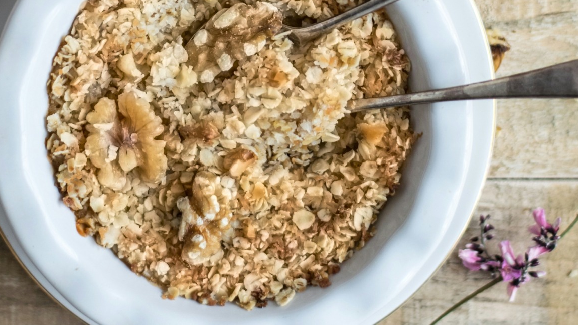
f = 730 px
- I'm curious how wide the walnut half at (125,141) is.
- The span of the walnut half at (125,141) from edge to edge is 3.0 centimetres.
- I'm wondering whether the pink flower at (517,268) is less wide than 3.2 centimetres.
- yep
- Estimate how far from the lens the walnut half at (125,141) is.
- From where the picture was taken, the walnut half at (125,141) is about 27.6 centimetres away.
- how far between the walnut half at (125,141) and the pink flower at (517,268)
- The pink flower at (517,268) lies at a distance from the walnut half at (125,141) of about 18.4 centimetres.
